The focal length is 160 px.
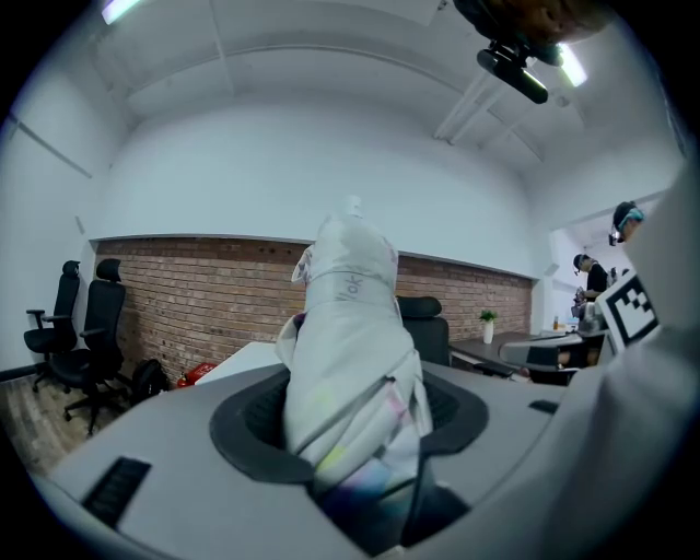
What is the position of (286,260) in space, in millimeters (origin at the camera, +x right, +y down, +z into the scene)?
(-435, -131, 1088)

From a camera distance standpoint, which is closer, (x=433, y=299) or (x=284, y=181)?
(x=284, y=181)

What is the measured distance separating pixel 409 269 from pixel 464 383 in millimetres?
1270

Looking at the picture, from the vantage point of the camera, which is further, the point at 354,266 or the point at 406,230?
the point at 406,230

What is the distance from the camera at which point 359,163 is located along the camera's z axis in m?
1.106

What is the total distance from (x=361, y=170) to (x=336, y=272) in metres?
1.296

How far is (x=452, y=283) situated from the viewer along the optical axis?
52.43 inches

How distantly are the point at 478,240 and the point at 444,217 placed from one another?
43.5cm

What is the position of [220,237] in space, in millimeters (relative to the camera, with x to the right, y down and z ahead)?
(-942, -308, 1010)

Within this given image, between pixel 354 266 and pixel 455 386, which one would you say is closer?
pixel 455 386

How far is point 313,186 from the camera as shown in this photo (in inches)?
40.28

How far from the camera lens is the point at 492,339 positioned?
4.017 ft

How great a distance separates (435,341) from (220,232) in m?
1.627

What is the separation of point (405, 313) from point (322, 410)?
109.0 centimetres

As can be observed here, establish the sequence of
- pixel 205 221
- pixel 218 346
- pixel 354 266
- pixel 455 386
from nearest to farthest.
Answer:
pixel 455 386 → pixel 354 266 → pixel 205 221 → pixel 218 346

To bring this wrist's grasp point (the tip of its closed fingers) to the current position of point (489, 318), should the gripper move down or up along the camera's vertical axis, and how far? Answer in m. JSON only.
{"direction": "down", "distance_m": 0.275}

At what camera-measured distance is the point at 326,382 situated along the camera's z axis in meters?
0.071

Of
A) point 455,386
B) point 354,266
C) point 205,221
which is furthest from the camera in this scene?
point 205,221

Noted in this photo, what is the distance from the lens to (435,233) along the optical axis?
1.176 metres

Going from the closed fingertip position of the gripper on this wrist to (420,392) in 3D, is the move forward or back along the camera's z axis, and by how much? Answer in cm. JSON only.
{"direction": "back", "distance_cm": 3.6}

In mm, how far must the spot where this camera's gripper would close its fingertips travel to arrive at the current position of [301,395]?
50

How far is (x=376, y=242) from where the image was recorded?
0.119 metres

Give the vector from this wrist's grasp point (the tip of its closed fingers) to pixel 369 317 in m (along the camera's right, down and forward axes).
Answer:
(0.003, -0.031, -0.016)

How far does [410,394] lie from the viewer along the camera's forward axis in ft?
0.237

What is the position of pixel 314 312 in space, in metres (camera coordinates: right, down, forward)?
(-0.021, 0.020, 0.099)

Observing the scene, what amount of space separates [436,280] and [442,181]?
35.91 inches

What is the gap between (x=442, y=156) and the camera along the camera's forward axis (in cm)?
129.6
